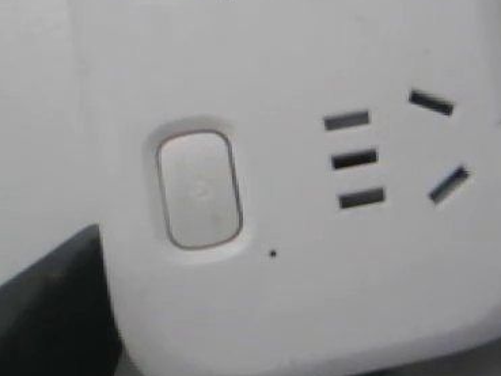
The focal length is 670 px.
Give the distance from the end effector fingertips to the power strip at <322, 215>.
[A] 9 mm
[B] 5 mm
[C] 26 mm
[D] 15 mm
C
